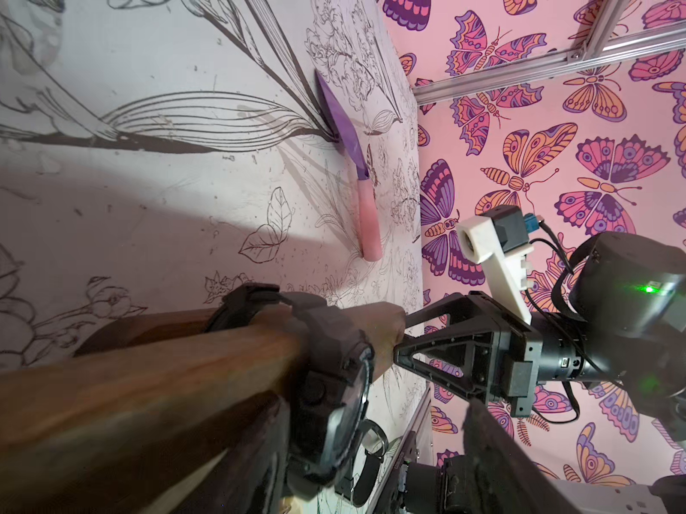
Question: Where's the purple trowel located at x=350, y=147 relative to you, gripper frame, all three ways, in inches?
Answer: Left: 1.2 inches / up: 1.7 inches / forward: 10.0 inches.

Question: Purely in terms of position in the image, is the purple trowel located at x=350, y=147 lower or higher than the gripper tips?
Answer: Higher.

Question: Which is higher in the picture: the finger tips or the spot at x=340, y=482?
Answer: The finger tips.

